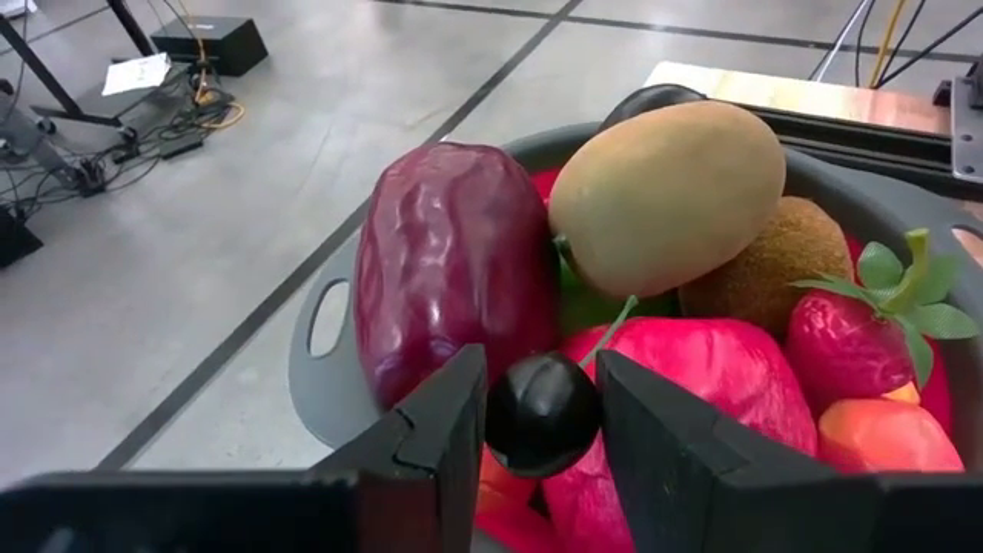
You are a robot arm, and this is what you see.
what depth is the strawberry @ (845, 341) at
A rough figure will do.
Approx. 13 cm.
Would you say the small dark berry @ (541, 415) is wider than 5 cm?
No.
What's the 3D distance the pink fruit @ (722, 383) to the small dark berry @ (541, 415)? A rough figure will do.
Approx. 5 cm.
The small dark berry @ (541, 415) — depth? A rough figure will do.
Approx. 9 cm.
